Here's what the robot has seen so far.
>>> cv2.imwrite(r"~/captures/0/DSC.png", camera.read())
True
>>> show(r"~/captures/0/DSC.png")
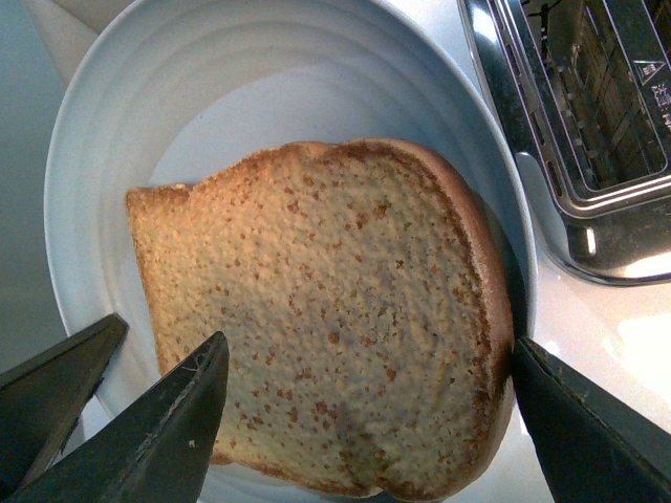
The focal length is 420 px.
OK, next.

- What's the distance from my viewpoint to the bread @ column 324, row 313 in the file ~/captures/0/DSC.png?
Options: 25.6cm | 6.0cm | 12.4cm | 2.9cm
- 12.4cm
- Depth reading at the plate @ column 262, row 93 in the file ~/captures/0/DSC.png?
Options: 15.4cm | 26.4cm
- 15.4cm
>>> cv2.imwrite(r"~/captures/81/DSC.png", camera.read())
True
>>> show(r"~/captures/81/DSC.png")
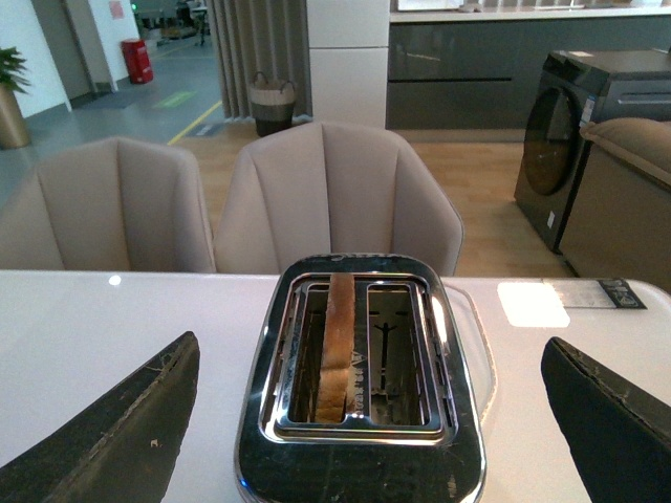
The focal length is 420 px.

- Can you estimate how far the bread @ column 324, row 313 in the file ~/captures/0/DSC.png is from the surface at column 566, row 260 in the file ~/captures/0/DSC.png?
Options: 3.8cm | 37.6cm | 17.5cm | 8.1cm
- 17.5cm
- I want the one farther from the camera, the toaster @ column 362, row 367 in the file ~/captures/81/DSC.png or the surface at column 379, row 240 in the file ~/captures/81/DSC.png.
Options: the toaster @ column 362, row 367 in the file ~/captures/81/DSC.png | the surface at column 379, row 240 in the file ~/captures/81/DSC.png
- the surface at column 379, row 240 in the file ~/captures/81/DSC.png
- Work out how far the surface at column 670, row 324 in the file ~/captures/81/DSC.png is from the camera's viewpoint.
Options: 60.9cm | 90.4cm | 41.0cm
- 60.9cm
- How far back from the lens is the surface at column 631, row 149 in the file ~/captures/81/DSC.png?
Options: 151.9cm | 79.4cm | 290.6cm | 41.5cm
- 151.9cm
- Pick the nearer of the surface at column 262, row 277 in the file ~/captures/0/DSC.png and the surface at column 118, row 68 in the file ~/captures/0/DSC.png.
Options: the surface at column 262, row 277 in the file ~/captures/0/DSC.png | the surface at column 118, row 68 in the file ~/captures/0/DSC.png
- the surface at column 262, row 277 in the file ~/captures/0/DSC.png
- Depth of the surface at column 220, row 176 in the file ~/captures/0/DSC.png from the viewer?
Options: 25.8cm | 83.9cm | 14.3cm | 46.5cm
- 14.3cm
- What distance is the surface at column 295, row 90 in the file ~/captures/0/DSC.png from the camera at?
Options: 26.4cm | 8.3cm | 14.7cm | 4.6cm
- 14.7cm
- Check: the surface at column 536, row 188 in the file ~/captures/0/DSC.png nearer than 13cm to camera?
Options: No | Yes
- No
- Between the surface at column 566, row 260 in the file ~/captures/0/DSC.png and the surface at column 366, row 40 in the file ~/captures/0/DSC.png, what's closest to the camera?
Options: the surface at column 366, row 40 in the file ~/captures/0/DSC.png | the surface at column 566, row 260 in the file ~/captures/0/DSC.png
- the surface at column 366, row 40 in the file ~/captures/0/DSC.png
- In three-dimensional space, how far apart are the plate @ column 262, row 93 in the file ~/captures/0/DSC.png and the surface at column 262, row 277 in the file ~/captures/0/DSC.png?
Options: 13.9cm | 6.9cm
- 6.9cm
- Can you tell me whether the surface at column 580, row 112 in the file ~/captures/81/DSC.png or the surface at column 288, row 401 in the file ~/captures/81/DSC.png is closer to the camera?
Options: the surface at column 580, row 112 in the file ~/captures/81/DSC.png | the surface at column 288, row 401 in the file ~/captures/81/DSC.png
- the surface at column 288, row 401 in the file ~/captures/81/DSC.png
